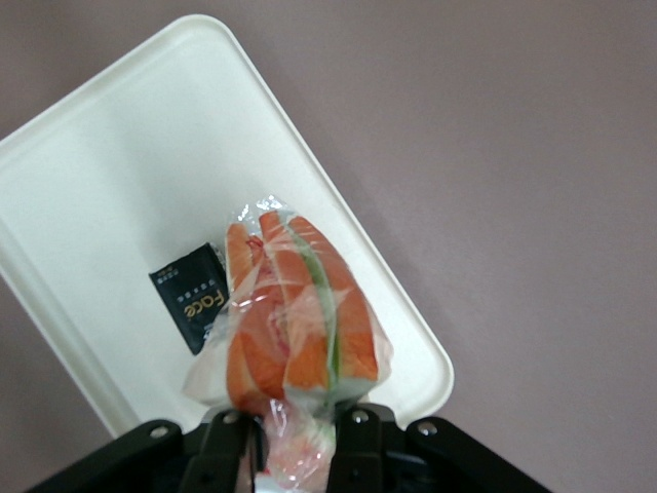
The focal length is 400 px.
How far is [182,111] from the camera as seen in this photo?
32.6 cm

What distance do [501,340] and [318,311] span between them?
0.263m

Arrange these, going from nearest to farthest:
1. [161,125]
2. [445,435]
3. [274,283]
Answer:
[445,435] → [274,283] → [161,125]

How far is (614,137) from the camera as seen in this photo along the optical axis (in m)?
0.329

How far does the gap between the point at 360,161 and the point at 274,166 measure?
2.82 inches

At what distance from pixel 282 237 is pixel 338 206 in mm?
180

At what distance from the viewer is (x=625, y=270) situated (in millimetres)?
332

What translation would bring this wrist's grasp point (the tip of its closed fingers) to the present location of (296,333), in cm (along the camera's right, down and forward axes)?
(-0.1, -2.8, -3.7)

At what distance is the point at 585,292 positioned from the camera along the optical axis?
332mm

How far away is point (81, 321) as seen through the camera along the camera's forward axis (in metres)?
0.332

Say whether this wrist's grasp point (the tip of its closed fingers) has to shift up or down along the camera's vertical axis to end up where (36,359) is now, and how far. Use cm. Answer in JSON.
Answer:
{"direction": "down", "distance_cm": 4.3}

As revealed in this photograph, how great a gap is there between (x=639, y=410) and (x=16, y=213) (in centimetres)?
55.3

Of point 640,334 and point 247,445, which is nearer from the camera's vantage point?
point 247,445

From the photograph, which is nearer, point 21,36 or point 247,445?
point 247,445

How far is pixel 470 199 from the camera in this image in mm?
330

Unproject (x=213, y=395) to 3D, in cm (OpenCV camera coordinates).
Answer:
(-3.6, 4.5, 11.9)

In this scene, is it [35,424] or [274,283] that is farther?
[35,424]

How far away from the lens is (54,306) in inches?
13.04

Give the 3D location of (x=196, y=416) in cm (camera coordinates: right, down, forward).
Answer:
(-11.6, 14.4, 33.4)

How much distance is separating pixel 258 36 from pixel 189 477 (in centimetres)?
33.4

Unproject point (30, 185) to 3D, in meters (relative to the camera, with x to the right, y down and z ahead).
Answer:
(-0.254, -0.052, 0.329)

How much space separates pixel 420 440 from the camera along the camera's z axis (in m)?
0.100

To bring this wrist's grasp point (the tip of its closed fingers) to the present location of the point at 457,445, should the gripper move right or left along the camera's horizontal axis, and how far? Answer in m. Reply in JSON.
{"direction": "right", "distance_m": 0.040}

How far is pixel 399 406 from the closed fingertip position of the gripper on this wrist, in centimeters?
20.5

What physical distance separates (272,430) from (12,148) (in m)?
0.353

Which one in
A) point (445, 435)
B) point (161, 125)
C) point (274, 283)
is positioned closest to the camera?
point (445, 435)

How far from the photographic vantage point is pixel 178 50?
32.5 cm
